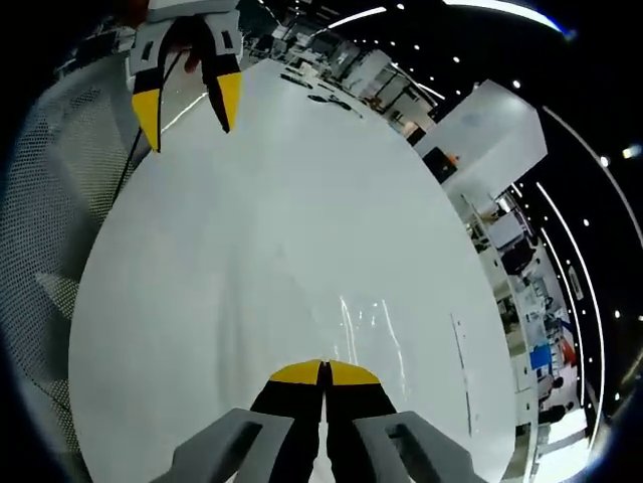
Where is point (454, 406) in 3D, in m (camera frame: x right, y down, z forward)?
(0.251, 0.279, 0.271)

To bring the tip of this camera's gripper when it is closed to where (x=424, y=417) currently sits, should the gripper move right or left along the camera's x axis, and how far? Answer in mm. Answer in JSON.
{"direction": "right", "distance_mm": 141}

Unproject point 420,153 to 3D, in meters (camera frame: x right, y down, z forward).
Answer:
(1.340, -1.444, 2.421)

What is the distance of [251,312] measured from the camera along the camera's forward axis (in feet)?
0.602

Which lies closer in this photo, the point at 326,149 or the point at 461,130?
the point at 326,149

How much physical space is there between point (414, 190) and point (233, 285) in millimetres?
702

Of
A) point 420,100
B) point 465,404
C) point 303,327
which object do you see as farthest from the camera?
point 420,100

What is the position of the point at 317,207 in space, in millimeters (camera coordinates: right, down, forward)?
(-7, -77, 313)

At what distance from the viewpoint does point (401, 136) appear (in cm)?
136.6

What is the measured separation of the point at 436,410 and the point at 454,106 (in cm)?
338.9

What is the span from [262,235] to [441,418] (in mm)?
399

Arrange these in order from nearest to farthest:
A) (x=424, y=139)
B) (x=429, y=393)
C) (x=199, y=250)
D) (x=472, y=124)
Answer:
1. (x=199, y=250)
2. (x=429, y=393)
3. (x=472, y=124)
4. (x=424, y=139)

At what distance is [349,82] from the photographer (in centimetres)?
418.3

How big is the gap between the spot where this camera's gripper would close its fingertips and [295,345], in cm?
7.8

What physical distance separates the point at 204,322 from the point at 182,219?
0.356ft

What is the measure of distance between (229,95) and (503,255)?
103.47 inches

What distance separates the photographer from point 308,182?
33.5cm

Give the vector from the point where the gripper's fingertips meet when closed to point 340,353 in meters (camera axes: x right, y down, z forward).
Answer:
(0.008, 0.047, 0.085)

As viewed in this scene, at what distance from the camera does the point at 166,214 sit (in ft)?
0.569

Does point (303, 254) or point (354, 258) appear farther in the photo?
point (354, 258)

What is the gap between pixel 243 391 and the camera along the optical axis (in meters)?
0.142

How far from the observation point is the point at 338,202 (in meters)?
0.351

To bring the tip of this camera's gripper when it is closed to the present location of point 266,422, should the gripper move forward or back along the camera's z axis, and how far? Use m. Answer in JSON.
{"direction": "back", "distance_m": 0.077}

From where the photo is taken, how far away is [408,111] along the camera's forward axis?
4612 mm

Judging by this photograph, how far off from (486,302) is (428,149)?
8.089ft

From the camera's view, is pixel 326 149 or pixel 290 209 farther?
pixel 326 149

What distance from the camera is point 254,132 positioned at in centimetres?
33.0
